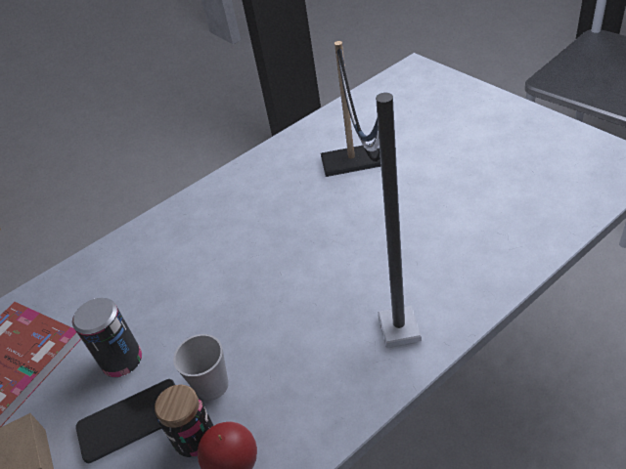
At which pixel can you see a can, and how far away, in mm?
[108, 337], 907 mm

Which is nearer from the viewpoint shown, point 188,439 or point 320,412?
point 188,439

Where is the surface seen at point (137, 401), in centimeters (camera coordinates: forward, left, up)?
(93.0, 26.0, -24.7)

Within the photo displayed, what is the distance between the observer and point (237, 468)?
0.789m

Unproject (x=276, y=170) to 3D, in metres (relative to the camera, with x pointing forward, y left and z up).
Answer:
(1.288, 0.075, 0.131)

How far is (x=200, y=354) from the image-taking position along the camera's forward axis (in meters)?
0.928

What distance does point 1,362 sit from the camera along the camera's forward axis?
1.001 metres

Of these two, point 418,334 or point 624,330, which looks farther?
point 624,330

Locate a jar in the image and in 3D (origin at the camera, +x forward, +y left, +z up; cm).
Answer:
(182, 418), at (79.8, 16.6, -23.4)

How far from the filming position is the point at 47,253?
234.2cm

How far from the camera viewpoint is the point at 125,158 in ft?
8.886

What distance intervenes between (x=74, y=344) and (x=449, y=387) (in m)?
1.062

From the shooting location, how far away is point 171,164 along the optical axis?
8.639ft

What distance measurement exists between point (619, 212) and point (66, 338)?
951 mm

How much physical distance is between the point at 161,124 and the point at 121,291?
189.1 centimetres

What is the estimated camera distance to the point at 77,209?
2.504m

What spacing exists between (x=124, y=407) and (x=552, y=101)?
1.502 meters

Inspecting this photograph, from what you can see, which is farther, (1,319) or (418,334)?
(1,319)

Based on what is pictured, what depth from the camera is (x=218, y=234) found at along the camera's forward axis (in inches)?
46.28
